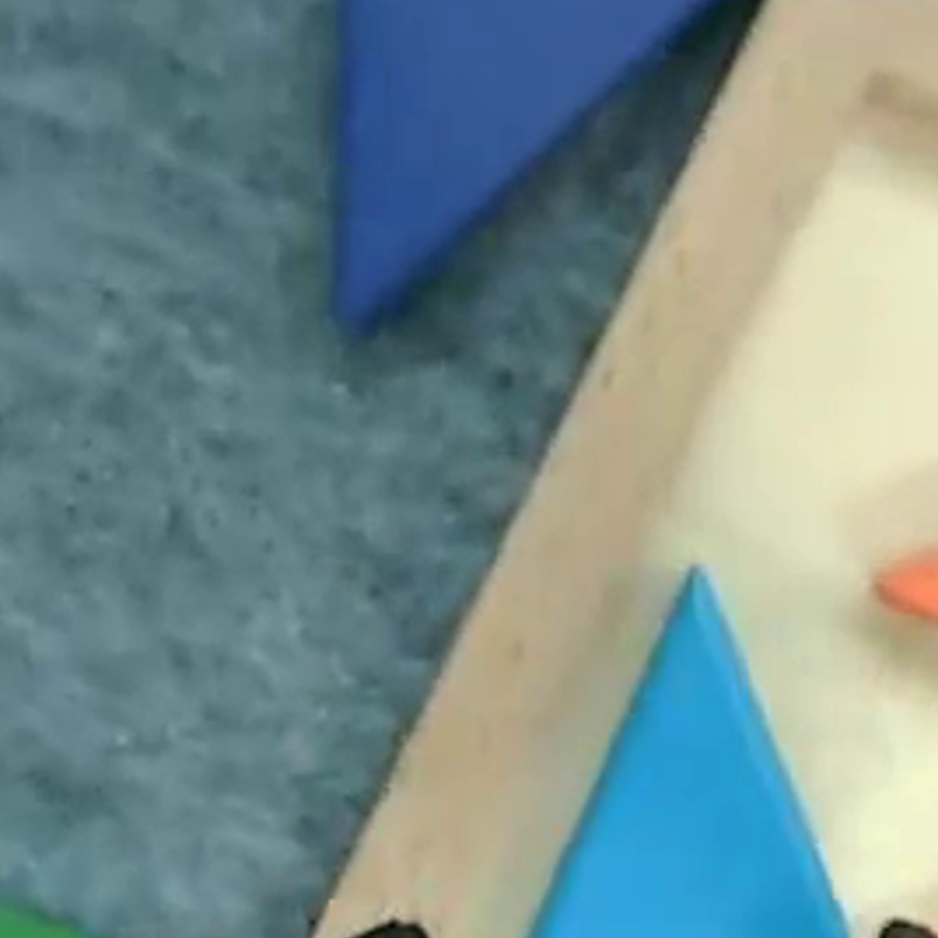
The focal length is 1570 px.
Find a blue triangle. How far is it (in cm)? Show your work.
Location: (687, 901)
Opposite edges: (578, 821), (845, 936)
Size in pixels = √((845 - 578)² + (936 - 821)²) = 291 px
Actual size ≈ 2.4 cm
Depth = focal length × actual size / size in pixels = 1570 × 2.4 / 291 = 12.9 cm
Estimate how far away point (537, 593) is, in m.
0.126
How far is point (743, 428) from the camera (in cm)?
12.8
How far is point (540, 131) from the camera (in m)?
0.119
